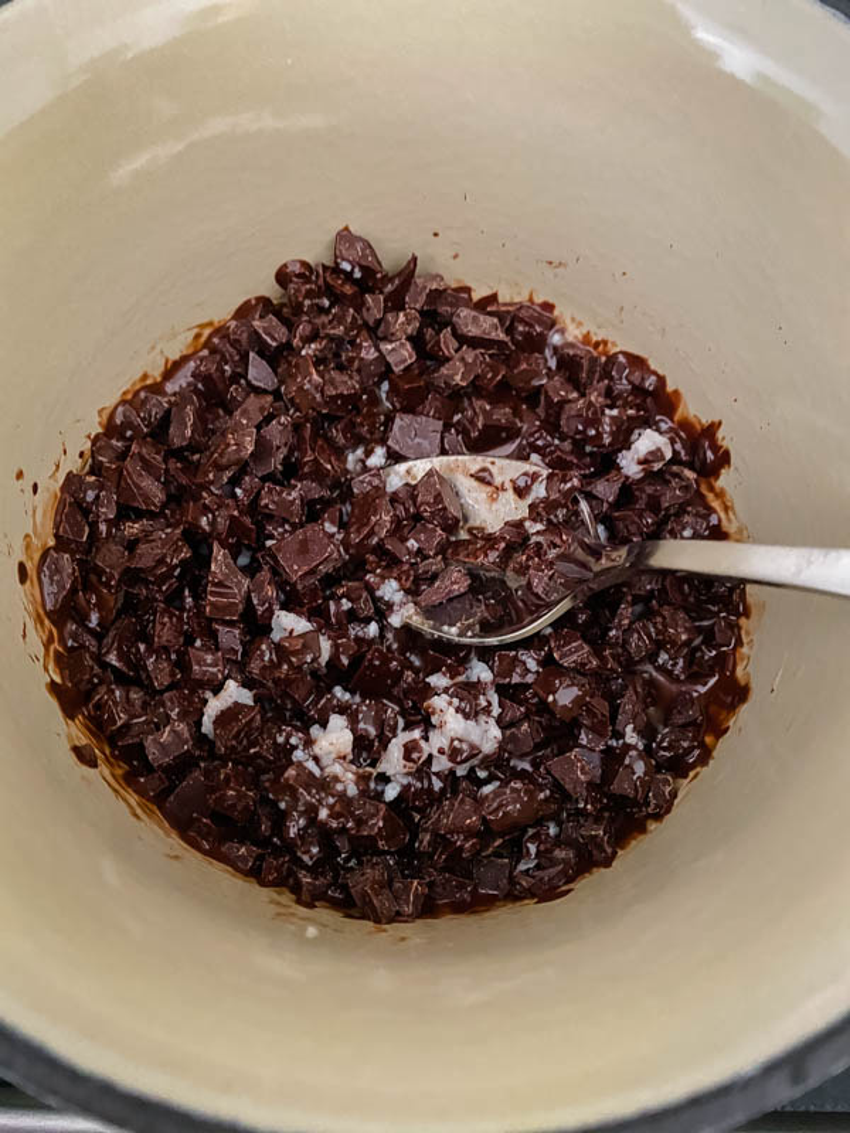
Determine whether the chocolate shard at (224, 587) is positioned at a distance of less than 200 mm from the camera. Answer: no
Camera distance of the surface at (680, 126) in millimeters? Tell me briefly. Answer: Approximately 325 mm.
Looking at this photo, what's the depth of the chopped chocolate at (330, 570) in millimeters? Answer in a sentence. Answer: The chopped chocolate at (330, 570) sits about 340 mm away.
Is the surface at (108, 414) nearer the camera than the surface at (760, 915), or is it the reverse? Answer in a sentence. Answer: It's the surface at (760, 915).
